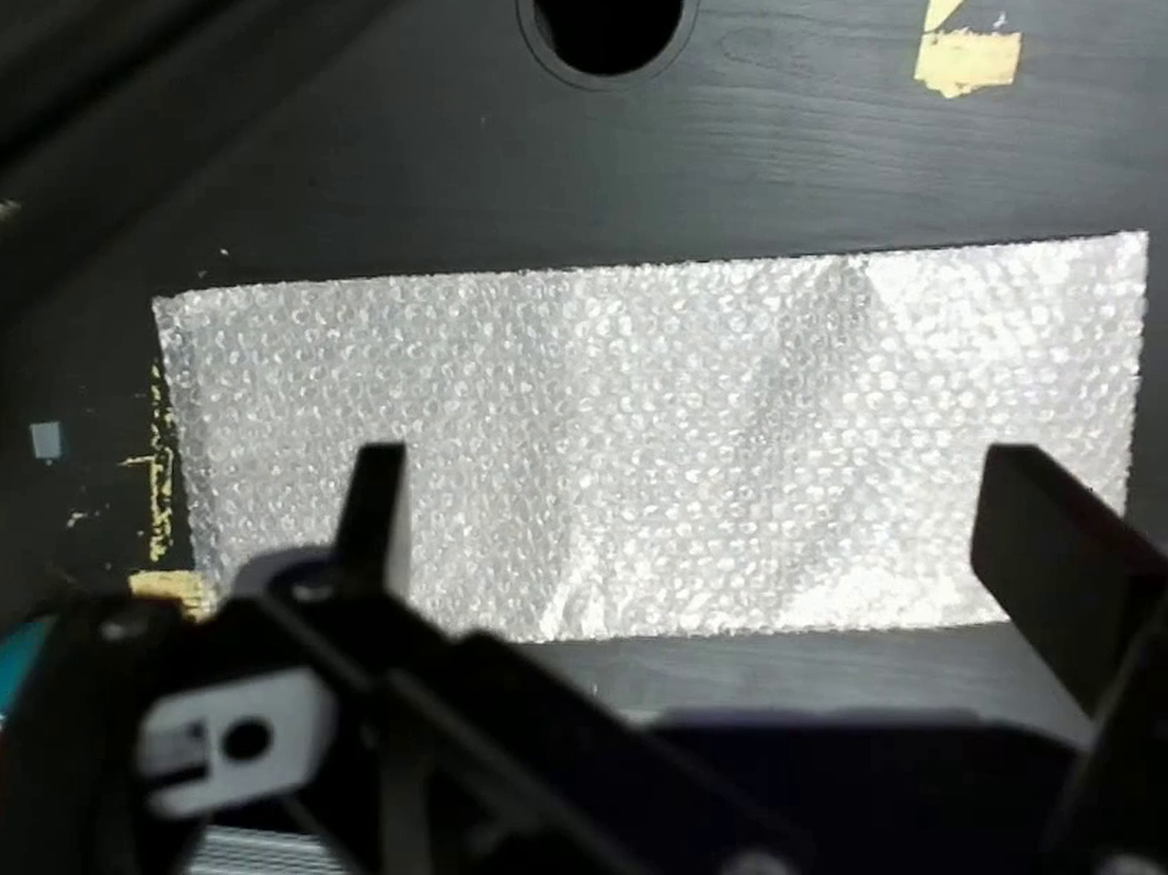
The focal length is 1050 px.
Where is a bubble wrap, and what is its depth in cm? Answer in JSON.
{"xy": [495, 415], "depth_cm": 56.7}
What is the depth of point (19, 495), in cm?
58.3
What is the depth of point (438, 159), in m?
0.537
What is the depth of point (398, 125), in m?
0.533
